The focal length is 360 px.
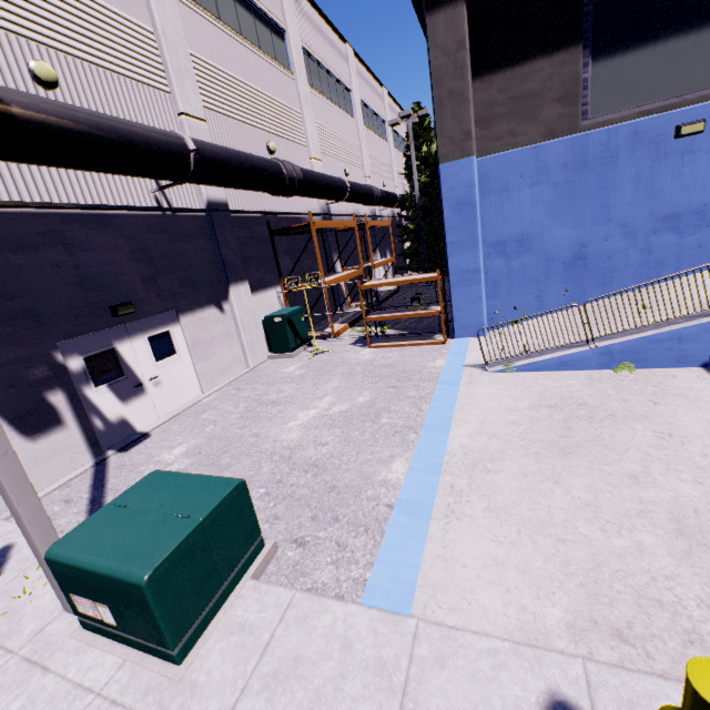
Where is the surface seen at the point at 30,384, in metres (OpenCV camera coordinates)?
(-5.95, 0.54, 6.51)

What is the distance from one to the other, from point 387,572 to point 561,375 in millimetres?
5789

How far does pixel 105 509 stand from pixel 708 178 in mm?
13325

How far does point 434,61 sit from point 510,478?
33.3 ft

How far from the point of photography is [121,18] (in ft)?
27.8

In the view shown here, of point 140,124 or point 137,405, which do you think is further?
point 137,405

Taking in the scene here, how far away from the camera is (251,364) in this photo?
11953mm

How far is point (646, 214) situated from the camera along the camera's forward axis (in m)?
9.04

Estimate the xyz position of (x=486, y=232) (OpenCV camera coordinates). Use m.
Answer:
(3.86, -3.60, 10.43)

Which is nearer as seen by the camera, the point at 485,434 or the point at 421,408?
the point at 485,434

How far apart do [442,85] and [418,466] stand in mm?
9566

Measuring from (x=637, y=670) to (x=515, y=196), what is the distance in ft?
33.5

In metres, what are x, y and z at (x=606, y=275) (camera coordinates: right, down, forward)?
(6.91, -2.18, 9.77)

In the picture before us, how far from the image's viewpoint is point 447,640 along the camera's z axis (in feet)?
9.66

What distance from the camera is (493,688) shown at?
2594mm

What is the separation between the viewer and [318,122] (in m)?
18.0

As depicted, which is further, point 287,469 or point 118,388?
point 118,388

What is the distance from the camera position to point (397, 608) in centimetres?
337

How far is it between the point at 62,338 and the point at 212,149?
5.66 meters

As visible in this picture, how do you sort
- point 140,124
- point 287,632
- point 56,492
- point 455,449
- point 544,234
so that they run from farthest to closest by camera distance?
point 544,234 → point 140,124 → point 56,492 → point 455,449 → point 287,632

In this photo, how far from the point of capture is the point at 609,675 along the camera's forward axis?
8.37 feet

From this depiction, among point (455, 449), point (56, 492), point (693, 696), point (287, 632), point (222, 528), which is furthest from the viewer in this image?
point (56, 492)

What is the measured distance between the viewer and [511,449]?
5379 mm
